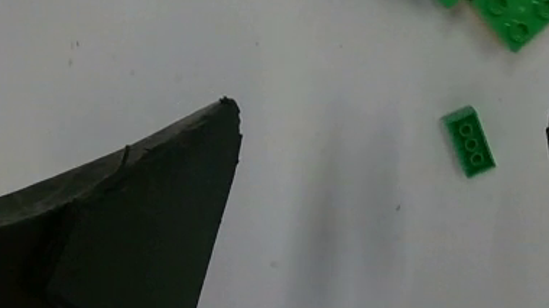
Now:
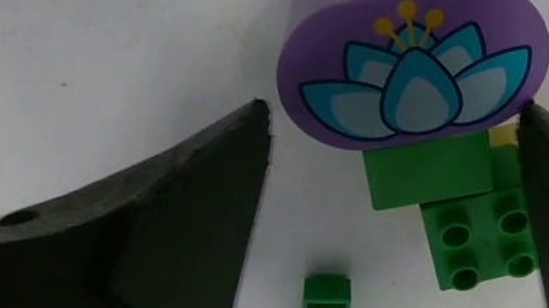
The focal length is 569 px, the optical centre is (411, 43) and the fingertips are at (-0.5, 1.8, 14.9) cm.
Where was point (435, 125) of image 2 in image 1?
out of view
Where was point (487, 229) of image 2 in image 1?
out of view
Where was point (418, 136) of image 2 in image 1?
out of view
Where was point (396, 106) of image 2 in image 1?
out of view
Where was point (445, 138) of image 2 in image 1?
out of view
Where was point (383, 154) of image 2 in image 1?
out of view
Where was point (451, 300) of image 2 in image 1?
[529, 74]
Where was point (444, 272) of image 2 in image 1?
[505, 36]
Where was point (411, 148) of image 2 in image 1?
out of view
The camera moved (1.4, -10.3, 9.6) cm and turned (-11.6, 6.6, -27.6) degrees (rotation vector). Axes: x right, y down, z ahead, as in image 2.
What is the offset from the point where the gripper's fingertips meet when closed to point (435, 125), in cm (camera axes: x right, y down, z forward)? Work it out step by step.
Match in image 1: out of view, so can't triangulate
Estimated depth ≈ 13.6 cm
Right of the camera = (x - centre x) · depth / focal length = (435 - 411) · 13.6 / 569 = 0.6 cm
Down from the camera = (y - centre y) · depth / focal length = (125 - 43) · 13.6 / 569 = 2.0 cm
Offset = (right, down, depth) - fingertips = (0.6, 2.0, 13.6) - (-0.5, 1.8, 14.9) = (1.1, 0.2, -1.3) cm
Would the fingertips close on that exact spot? yes
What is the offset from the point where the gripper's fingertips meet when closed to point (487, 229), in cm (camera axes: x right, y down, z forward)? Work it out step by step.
Match in image 1: out of view, so can't triangulate
Estimated depth ≈ 15.6 cm
Right of the camera = (x - centre x) · depth / focal length = (487 - 411) · 15.6 / 569 = 2.1 cm
Down from the camera = (y - centre y) · depth / focal length = (229 - 43) · 15.6 / 569 = 5.1 cm
Offset = (right, down, depth) - fingertips = (2.1, 5.1, 15.6) - (-0.5, 1.8, 14.9) = (2.6, 3.3, 0.7) cm
Would the fingertips close on that exact spot? no
